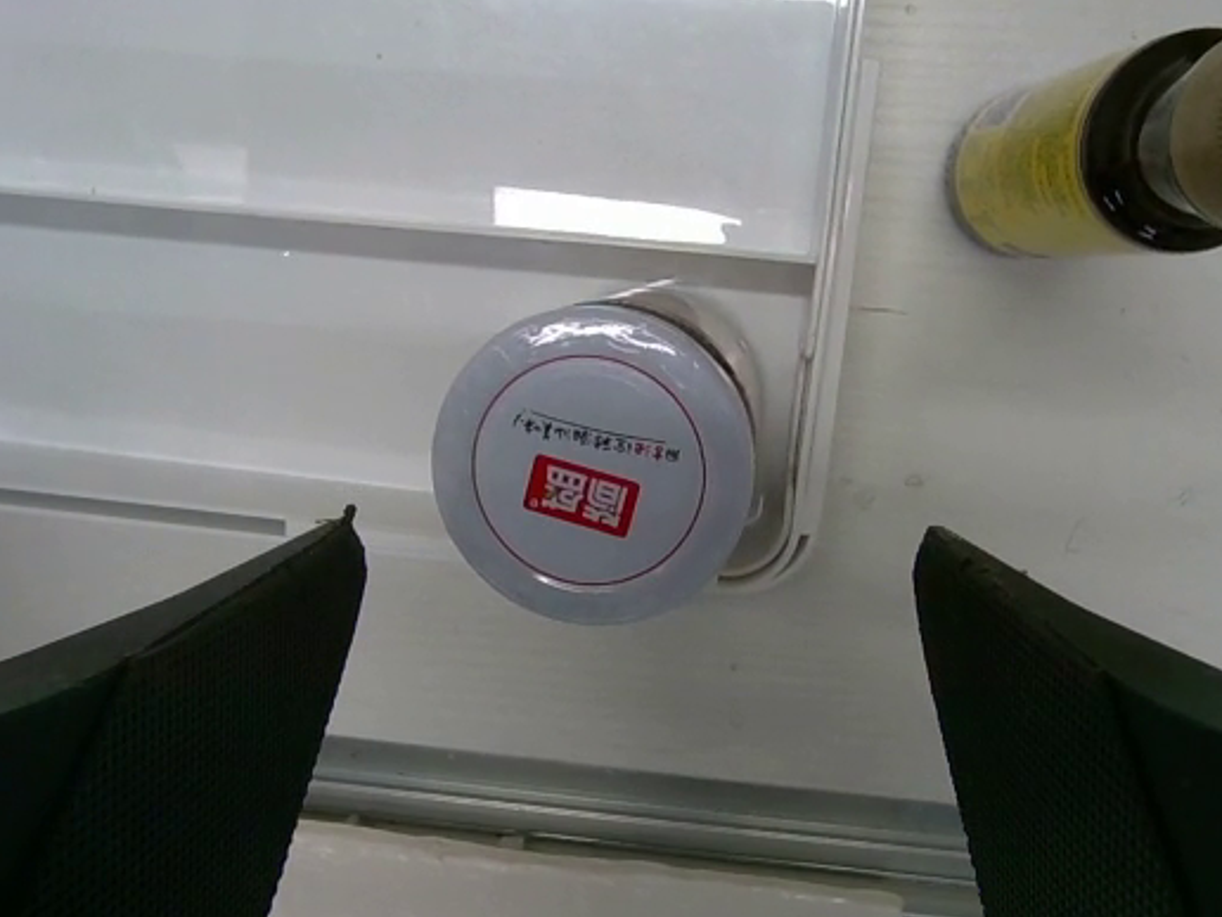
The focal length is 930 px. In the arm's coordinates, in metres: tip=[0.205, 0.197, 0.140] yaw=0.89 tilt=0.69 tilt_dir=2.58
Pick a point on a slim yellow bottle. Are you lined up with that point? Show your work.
Slim yellow bottle: pixel (1208, 136)
Spot straight below the gripper: (656, 505)
Offset right in the picture ≈ 0.079 m
Offset up in the picture ≈ 0.063 m
Picture right, in the arm's axes = (cos(yaw), sin(yaw)) = (cos(0.89), sin(0.89)) = (0.629, 0.777)
Picture up, in the arm's axes = (-sin(yaw), cos(yaw)) = (-0.777, 0.629)
Move = offset right × picture right + offset up × picture up = 0.079 × (0.629, 0.777) + 0.063 × (-0.777, 0.629) = (0.001, 0.101) m
New position = tip + move = (0.205, 0.197) + (0.001, 0.101) = (0.206, 0.298) m
Length of the move = √(0.001² + 0.101²) = 0.101 m
Lined up (within 0.02 m)? 0.101 ≥ 0.02, so no
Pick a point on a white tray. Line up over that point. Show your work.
White tray: pixel (283, 129)
Spot straight below the gripper: (656, 505)
Offset right in the picture ≈ -0.118 m
Offset up in the picture ≈ 0.081 m
Picture right, in the arm's axes = (cos(yaw), sin(yaw)) = (cos(0.89), sin(0.89)) = (0.629, 0.777)
Picture up, in the arm's axes = (-sin(yaw), cos(yaw)) = (-0.777, 0.629)
Move = offset right × picture right + offset up × picture up = -0.118 × (0.629, 0.777) + 0.081 × (-0.777, 0.629) = (-0.137, -0.041) m
New position = tip + move = (0.205, 0.197) + (-0.137, -0.041) = (0.068, 0.156) m
Length of the move = √((-0.137)² + (-0.041)²) = 0.143 m
Lined up already (within 0.02 m)? 0.143 ≥ 0.02, so no
